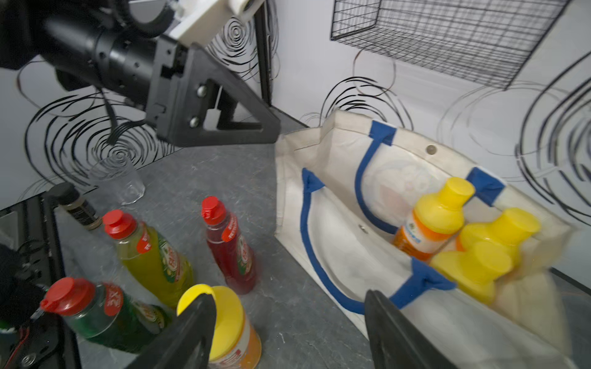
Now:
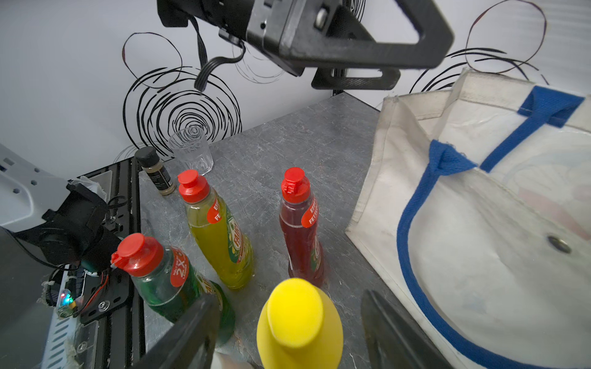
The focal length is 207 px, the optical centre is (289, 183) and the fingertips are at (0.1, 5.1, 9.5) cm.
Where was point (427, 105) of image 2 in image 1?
[308, 137]
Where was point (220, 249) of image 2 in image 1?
[155, 274]
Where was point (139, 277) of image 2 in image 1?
[72, 315]
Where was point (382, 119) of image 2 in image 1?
[277, 150]
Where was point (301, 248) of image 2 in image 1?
[227, 259]
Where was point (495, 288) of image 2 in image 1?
[360, 259]
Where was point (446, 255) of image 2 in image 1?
[334, 242]
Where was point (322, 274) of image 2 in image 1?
[254, 275]
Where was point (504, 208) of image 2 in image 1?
[343, 210]
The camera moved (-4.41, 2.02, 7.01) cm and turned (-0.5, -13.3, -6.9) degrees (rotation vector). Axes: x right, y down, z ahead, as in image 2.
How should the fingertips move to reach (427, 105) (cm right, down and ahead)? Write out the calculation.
Match in image 1: (308, 137)
Lens distortion: small
Without the rotation = (308, 137) rotated by (0.5, 13.3, 6.9) degrees = (364, 138)
Parallax in x = 364 − 427 = -63 px
Pixels from centre = 364 − 289 = 75 px
Depth = (focal length × move right − pixels from centre × move ahead) / parallax = (207 × (-4.41) − 75 × 7.01) / (-63) = (-912.87 − 525.75) / (-63) = -1438.62 / (-63) = 22.8 cm
Right of the camera ≈ 15.2 cm
Down from the camera ≈ -8.2 cm
Offset = (right, down, depth) − fingertips = (15.2, -8.2, 22.8) − (0.1, 5.1, 9.5) = (15.1, -13.3, 13.3) cm
Between the fingers? no
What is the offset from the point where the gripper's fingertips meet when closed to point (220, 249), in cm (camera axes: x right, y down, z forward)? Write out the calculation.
Match in image 1: (155, 274)
Lens distortion: small
Without the rotation = (155, 274) rotated by (0.5, 13.3, 6.9) degrees = (207, 250)
Parallax in x = 207 − 220 = -13 px
Pixels from centre = 207 − 289 = -82 px
Depth = (focal length × move right − pixels from centre × move ahead) / parallax = (207 × (-4.41) − (-82) × 7.01) / (-13) = (-912.87 − (-574.82)) / (-13) = -338.05 / (-13) = 26.0 cm
Right of the camera ≈ -8.6 cm
Down from the camera ≈ 7.7 cm
Offset = (right, down, depth) − fingertips = (-8.6, 7.7, 26.0) − (0.1, 5.1, 9.5) = (-8.7, 2.6, 16.5) cm
Between the fingers? no
